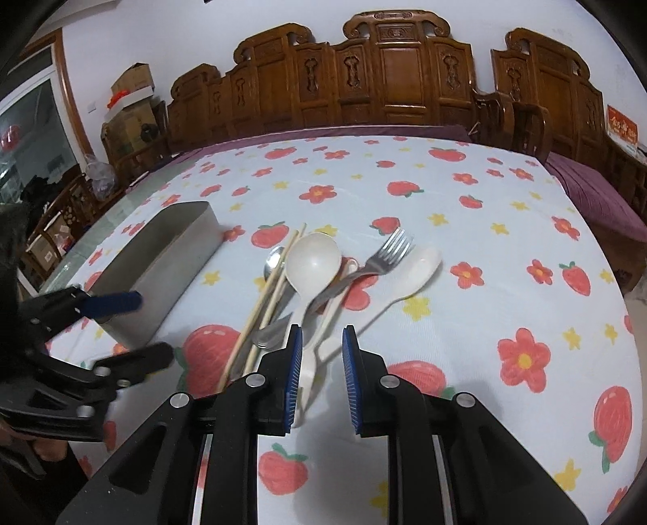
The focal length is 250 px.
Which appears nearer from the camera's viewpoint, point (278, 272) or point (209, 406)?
point (209, 406)

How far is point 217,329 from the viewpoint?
8.58 inches

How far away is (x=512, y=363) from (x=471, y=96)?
3.835 ft

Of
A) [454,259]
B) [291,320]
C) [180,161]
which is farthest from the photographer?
[180,161]

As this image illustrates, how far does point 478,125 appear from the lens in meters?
0.725

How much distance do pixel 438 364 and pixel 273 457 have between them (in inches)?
5.32

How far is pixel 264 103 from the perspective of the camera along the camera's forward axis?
1.181 meters

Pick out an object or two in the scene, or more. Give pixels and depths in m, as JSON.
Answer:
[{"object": "metal tray", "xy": [154, 291], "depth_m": 0.221}, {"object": "metal fork", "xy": [388, 250], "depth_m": 0.249}, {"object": "small white spoon", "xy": [421, 263], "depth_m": 0.215}, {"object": "cloth", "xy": [506, 250], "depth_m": 0.220}, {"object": "large white spoon", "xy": [313, 263], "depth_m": 0.229}]

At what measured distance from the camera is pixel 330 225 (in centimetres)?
29.9

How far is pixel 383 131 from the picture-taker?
0.918 m

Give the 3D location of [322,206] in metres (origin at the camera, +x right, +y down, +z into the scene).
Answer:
(0.001, -0.089, 0.333)

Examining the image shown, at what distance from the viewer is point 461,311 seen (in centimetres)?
18.6

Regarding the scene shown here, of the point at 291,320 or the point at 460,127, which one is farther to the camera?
the point at 460,127

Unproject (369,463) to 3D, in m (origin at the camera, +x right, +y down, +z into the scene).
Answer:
(0.030, 0.121, 0.121)

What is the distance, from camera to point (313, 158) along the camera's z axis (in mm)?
485

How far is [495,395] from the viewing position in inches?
5.12

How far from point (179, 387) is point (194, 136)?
6.245 feet

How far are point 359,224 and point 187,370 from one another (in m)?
0.245
